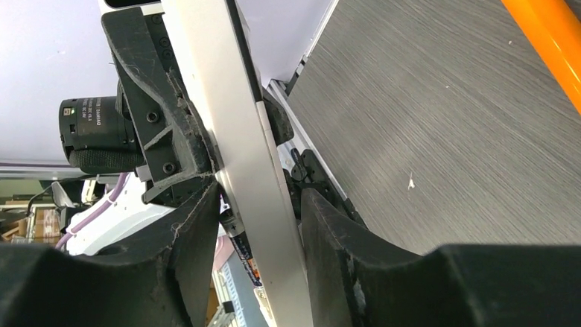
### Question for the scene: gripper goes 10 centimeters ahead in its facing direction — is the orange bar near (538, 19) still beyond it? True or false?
True.

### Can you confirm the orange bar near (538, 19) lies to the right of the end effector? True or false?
True.

